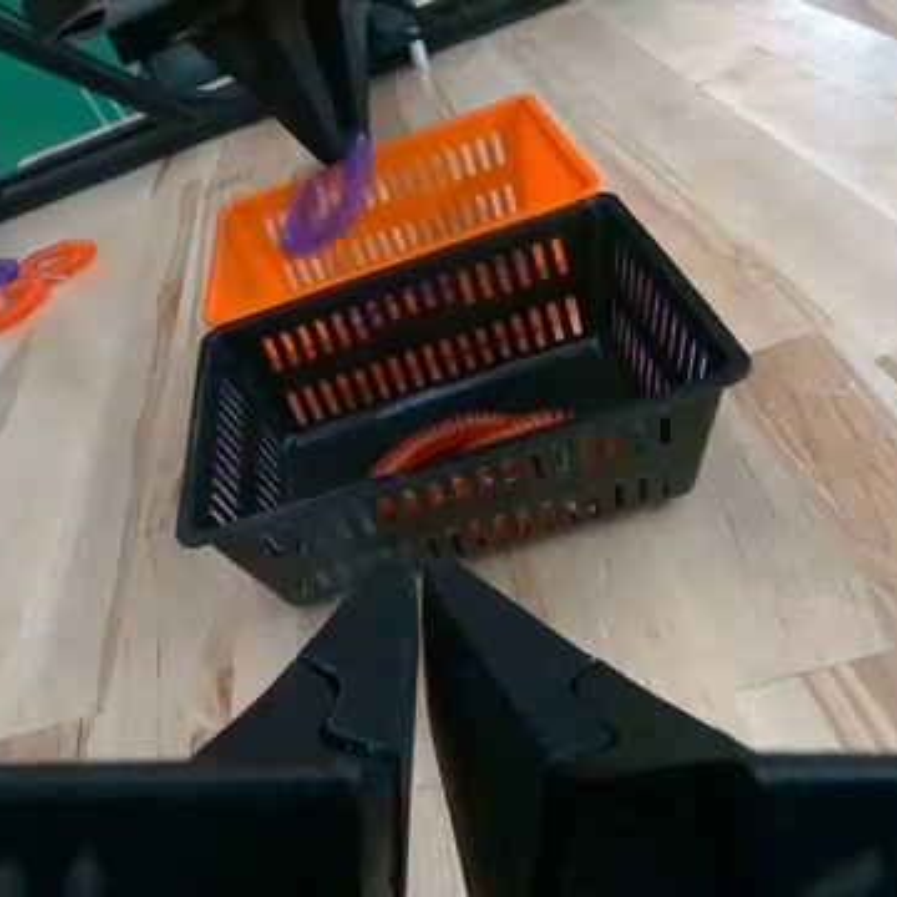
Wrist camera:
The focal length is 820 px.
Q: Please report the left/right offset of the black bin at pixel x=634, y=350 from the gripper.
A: Right 8.5 centimetres
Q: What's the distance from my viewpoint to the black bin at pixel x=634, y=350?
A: Approximately 26.9 centimetres
